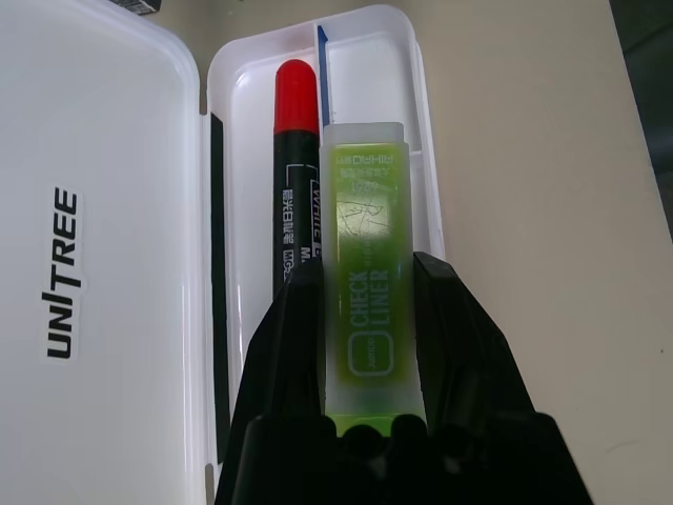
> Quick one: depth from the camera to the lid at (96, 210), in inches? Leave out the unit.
5.5
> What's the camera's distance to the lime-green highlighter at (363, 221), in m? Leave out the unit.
0.106
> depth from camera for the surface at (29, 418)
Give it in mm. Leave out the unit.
117
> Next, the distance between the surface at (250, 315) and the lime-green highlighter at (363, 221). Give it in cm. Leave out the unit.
7.3
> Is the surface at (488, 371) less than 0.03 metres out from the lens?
No.
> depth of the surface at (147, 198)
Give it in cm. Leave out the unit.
15.2
